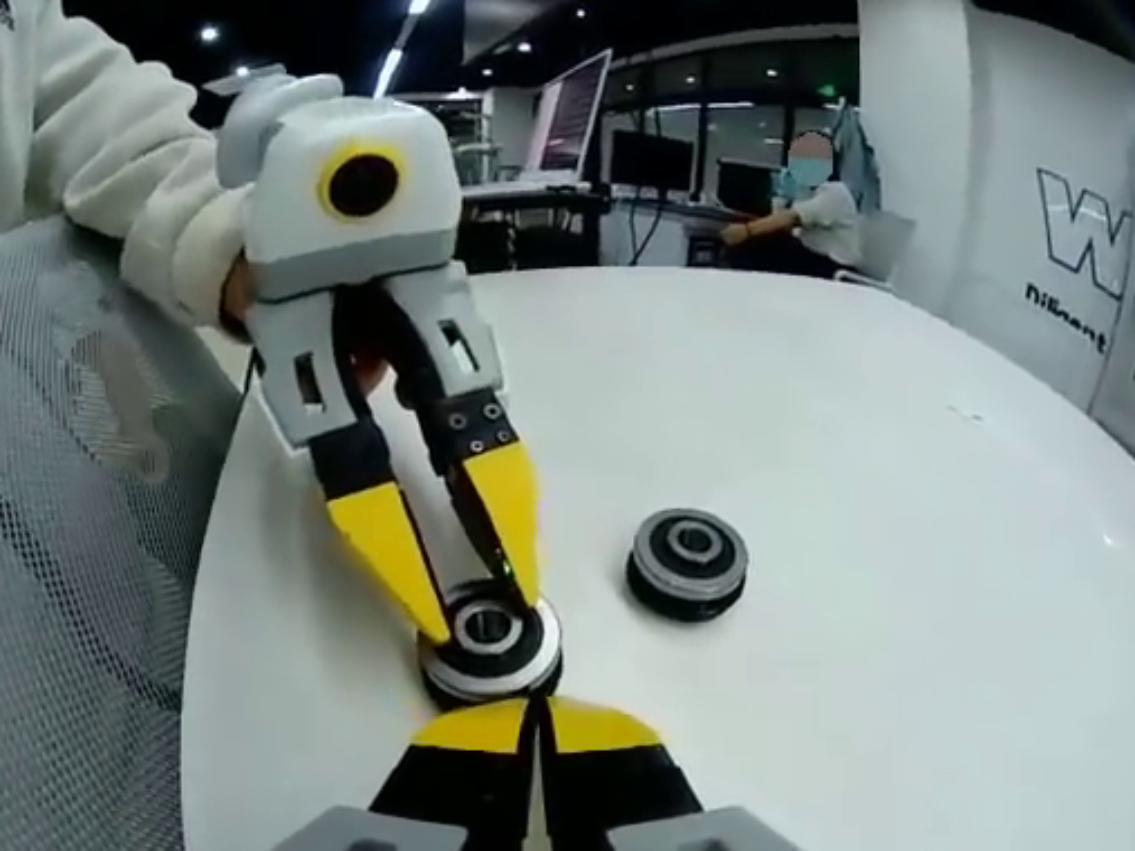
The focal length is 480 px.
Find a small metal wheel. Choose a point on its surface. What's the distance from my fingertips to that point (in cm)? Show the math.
Where the fingertips would meet: at (535, 692), depth ≈ 12.5 cm
Small metal wheel: at (504, 648), depth ≈ 12.2 cm
Ahead = object depth − fingertip depth = 12.2 − 12.5 = -0.3 cm
Right of the fingertips ≈ -0.8 cm
Down from the fingertips ≈ -1.5 cm
Straight-line distance = √(ahead² + right² + down²) = √((-0.3)² + (-0.8)² + (-1.5)²) = 1.7 cm
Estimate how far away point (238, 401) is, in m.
0.302
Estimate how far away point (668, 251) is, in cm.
191.1
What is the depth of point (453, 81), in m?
3.614
